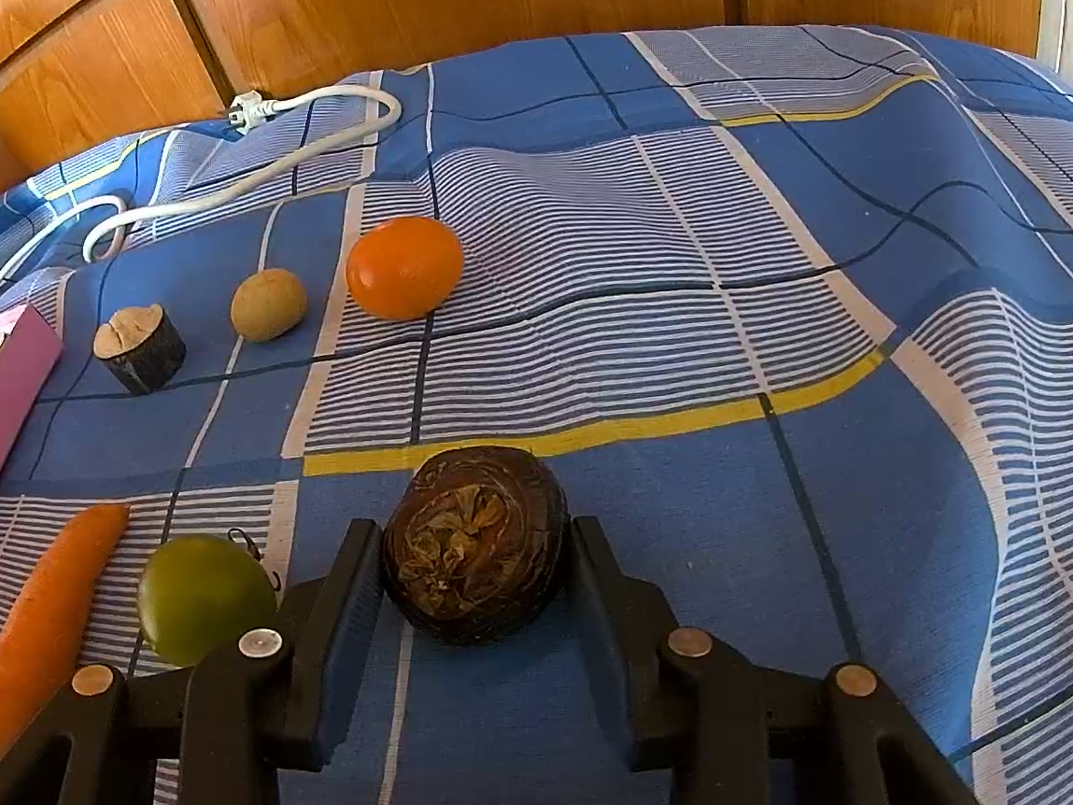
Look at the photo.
the dark brown round fruit span across: 3.6 centimeters
estimated depth of the dark brown round fruit: 10.3 centimeters
